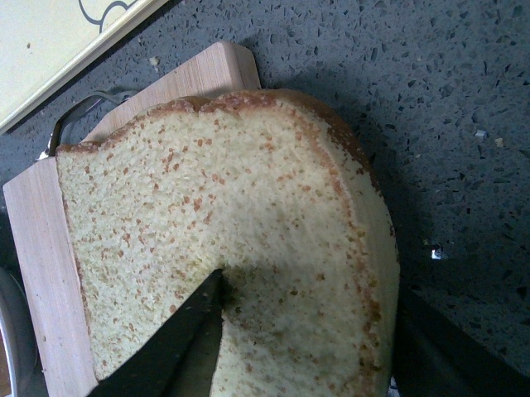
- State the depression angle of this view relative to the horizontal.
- 54 degrees
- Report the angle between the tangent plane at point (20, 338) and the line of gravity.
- 41 degrees
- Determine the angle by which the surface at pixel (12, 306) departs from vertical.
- 39 degrees
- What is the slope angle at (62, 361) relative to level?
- 1 degree
